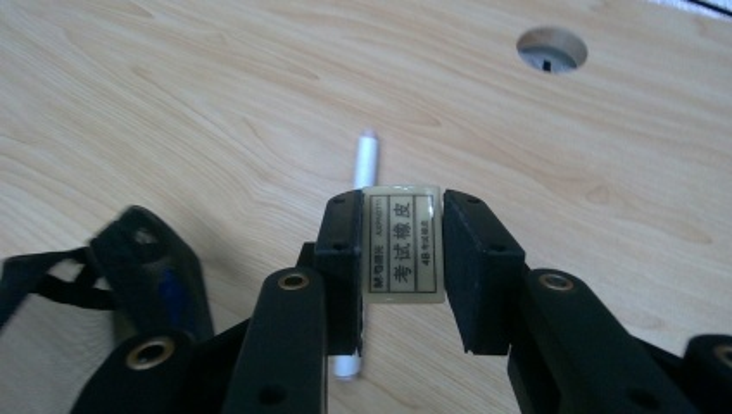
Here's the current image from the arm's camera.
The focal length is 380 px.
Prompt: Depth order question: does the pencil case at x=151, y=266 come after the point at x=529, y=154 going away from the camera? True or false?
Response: false

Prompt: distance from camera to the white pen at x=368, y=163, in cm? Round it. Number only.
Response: 23

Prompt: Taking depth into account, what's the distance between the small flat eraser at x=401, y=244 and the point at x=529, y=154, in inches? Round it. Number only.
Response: 7

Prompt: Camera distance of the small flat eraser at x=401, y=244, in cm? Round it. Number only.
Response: 10

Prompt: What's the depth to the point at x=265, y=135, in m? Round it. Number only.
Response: 0.26

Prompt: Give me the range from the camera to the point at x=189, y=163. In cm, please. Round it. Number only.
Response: 25

